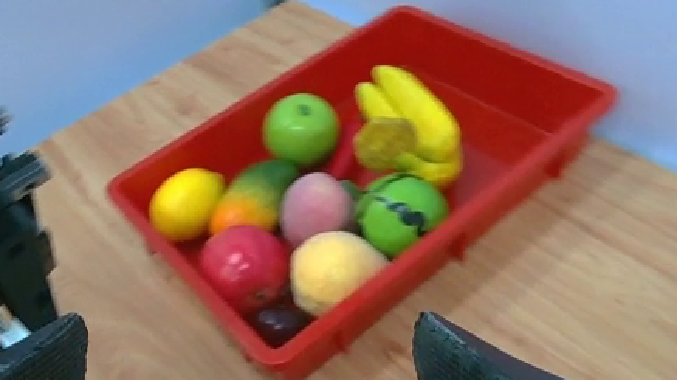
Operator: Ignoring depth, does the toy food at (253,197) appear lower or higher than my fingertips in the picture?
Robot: higher
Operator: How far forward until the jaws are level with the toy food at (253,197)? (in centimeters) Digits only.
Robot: 33.9
